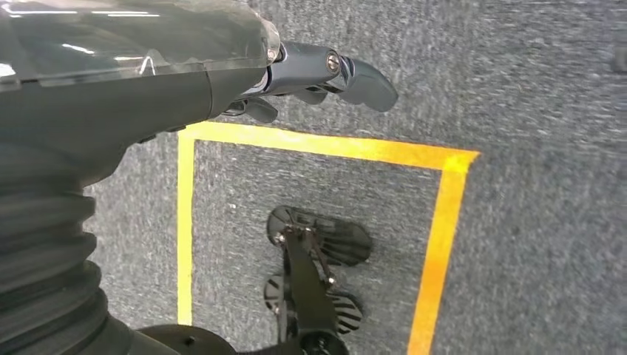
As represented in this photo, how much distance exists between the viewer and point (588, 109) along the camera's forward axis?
0.368ft

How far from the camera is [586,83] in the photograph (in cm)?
11.1

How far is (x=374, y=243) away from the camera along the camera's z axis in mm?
148

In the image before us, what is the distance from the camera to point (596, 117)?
4.39 inches

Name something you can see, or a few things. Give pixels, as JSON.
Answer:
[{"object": "grey carpet", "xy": [532, 89]}]
